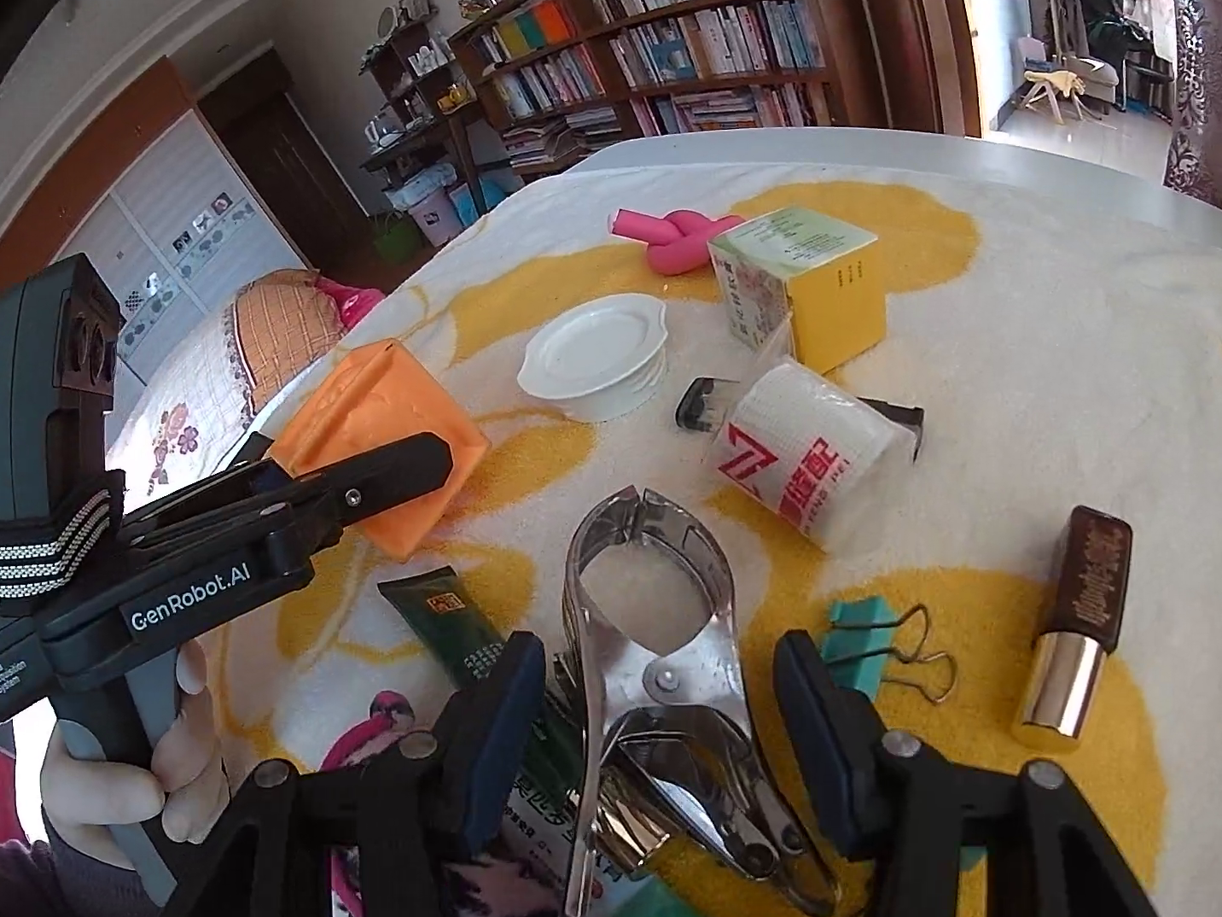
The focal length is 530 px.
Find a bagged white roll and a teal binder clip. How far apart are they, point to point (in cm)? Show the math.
Bagged white roll: pixel (805, 464), depth ≈ 11.7 cm
Teal binder clip: pixel (873, 644), depth ≈ 11.1 cm
Difference across the image ≈ 4.4 cm
Depth difference = 11.7 - 11.1 = 0.6 cm
Straight-line distance = √(difference across the image² + depth difference²) = √(4.4² + 0.6²) = 4.4 cm
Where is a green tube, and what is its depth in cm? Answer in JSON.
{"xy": [463, 627], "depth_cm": 14.4}
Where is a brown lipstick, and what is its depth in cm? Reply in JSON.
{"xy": [1078, 618], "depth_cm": 8.7}
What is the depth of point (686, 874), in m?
0.099
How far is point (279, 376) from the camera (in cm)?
106.6
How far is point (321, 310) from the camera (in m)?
1.172
